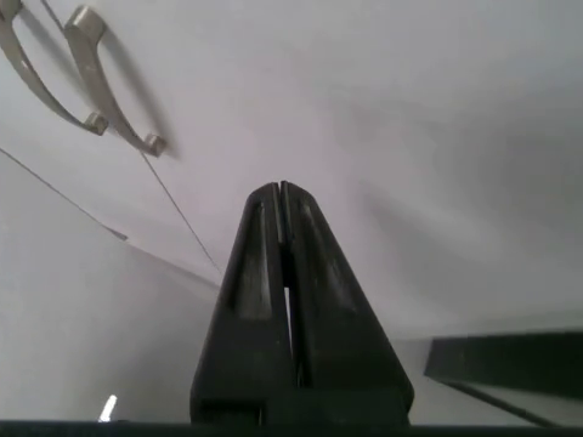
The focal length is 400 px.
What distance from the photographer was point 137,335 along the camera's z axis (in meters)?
0.895

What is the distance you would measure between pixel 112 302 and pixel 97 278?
0.070 m

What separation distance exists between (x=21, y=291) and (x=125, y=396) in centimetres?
36.1

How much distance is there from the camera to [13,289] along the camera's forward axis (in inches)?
35.12

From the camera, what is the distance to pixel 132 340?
891mm

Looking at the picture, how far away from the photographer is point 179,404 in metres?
0.864

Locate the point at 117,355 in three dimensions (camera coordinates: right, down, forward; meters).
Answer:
(-0.406, 0.318, 0.880)

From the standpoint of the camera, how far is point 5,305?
88.1 cm

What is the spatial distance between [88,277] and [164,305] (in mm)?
199

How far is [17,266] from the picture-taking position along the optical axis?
2.959ft

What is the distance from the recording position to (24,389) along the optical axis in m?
0.838

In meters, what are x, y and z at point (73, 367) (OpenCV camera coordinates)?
(-0.503, 0.344, 0.863)

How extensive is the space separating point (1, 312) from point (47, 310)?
4.47 inches

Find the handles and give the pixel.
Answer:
(91, 69)

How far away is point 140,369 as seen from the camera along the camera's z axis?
87.5 centimetres
